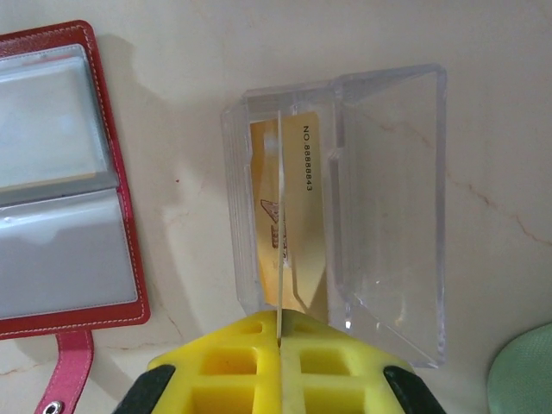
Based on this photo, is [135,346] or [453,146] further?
[135,346]

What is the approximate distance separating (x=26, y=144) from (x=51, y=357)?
0.408 ft

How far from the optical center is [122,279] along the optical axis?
7.19 inches

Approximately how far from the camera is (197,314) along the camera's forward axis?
0.187m

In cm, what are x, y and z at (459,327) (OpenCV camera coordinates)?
(9.8, 6.4, 17.8)

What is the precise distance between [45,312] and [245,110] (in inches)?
6.15

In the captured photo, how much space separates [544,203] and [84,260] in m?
0.239

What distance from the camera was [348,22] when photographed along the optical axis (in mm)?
159

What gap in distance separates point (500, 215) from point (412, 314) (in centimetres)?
6.7

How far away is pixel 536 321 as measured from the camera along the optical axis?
0.175m

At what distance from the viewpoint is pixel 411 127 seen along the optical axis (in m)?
0.164

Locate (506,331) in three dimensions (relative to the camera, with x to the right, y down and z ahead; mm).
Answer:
(122, 66, 177)

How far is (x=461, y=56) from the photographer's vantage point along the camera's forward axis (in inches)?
6.21

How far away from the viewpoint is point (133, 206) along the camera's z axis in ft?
0.593

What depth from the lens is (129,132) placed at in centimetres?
17.5

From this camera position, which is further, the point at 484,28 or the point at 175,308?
the point at 175,308

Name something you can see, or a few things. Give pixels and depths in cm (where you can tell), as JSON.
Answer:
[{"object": "yellow-orange card", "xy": [304, 172]}, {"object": "open clear plastic box", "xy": [380, 207]}, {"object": "holder", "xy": [60, 190], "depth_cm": 17.2}, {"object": "thin tan card", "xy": [280, 215]}]
